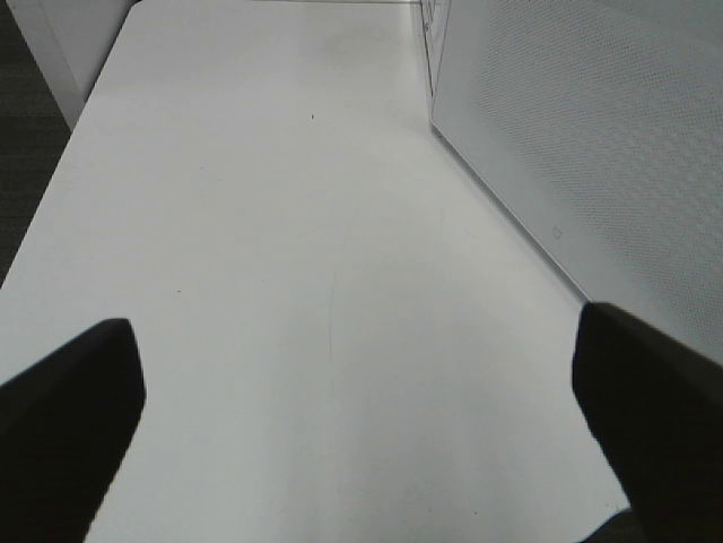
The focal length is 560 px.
> What does the arm have to do, in the gripper's frame, to bring its fingertips to the microwave at (586, 147)?
A) 15.2 cm to the right, then 0.3 cm up, then 26.1 cm forward
B) 15.2 cm to the left, then 0.3 cm up, then 26.1 cm forward
A) 15.2 cm to the right, then 0.3 cm up, then 26.1 cm forward
